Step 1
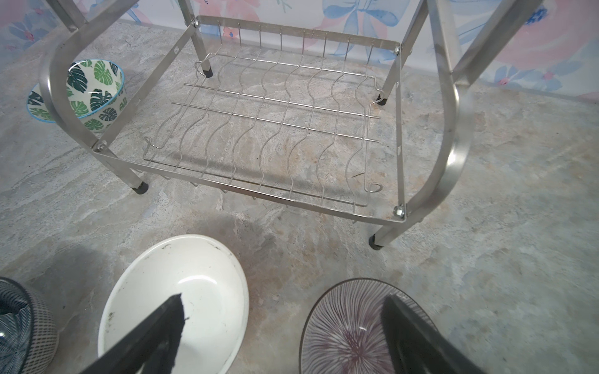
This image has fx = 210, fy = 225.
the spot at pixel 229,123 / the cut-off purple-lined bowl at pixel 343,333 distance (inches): 11.8
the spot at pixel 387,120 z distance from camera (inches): 13.2
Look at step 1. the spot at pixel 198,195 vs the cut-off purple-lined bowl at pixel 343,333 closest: cut-off purple-lined bowl at pixel 343,333
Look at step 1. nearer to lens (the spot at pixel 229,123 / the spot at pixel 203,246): spot at pixel 203,246
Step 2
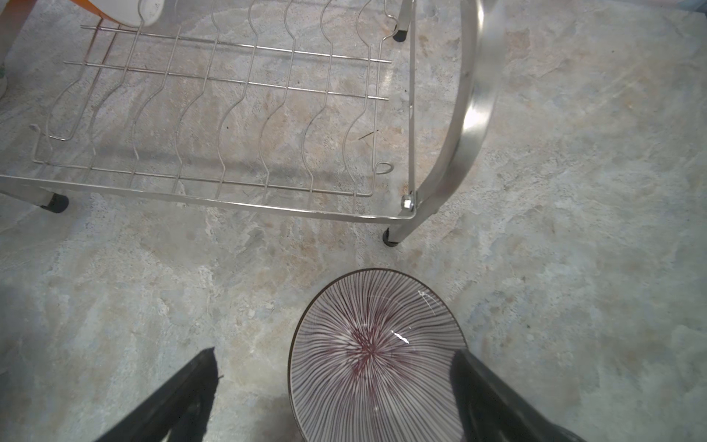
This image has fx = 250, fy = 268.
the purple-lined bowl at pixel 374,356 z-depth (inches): 6.5
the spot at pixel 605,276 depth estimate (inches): 9.0
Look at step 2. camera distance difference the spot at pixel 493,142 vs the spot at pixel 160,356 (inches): 2.4
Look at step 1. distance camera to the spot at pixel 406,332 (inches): 3.1
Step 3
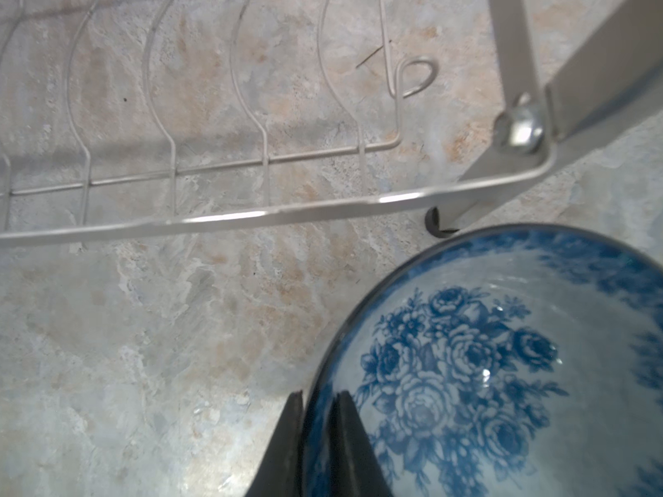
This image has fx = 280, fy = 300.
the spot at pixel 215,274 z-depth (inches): 5.7
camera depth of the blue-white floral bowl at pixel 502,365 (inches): 4.3
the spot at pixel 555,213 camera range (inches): 5.5
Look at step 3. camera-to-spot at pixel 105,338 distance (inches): 5.6
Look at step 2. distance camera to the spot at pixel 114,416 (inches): 7.4
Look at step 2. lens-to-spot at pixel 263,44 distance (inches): 11.2
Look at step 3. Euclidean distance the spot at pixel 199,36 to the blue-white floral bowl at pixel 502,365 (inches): 8.6
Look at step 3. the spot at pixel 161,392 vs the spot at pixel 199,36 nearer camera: spot at pixel 161,392
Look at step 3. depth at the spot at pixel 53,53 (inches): 6.5
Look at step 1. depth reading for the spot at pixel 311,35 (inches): 12.0
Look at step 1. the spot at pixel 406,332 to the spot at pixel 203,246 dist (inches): 6.8
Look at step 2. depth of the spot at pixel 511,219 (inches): 9.4
